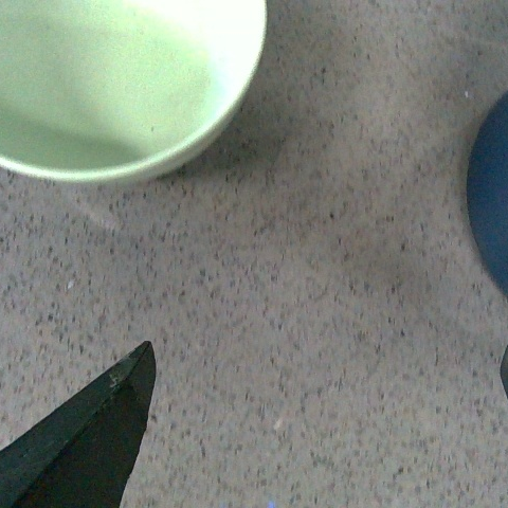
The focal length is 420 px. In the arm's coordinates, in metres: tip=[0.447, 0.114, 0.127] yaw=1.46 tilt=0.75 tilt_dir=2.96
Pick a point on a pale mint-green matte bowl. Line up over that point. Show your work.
Pale mint-green matte bowl: pixel (68, 90)
Spot straight below the gripper: (283, 353)
Offset right in the picture: about -0.112 m
Offset up in the picture: about 0.126 m
Picture right, in the arm's axes = (cos(yaw), sin(yaw)) = (cos(1.46), sin(1.46)) = (0.111, 0.994)
Picture up, in the arm's axes = (-sin(yaw), cos(yaw)) = (-0.994, 0.111)
Move = offset right * picture right + offset up * picture up = -0.112 * (0.111, 0.994) + 0.126 * (-0.994, 0.111) = (-0.138, -0.097) m
New position = tip + move = (0.447, 0.114) + (-0.138, -0.097) = (0.309, 0.017) m
Length of the move = sqrt((-0.138)^2 + (-0.097)^2) = 0.169 m
Already lined up (within 0.02 m)? 0.169 >= 0.02, so no
